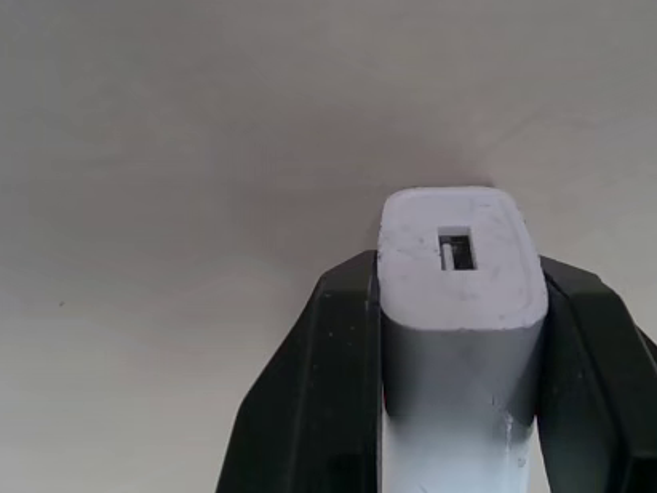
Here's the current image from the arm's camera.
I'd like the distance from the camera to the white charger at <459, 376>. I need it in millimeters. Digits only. 80
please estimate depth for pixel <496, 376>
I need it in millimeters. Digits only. 79
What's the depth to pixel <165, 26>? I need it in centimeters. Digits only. 9.0
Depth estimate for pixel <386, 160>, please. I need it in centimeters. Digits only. 10.0
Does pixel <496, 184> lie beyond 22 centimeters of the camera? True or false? False.
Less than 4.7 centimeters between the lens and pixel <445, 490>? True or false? False.
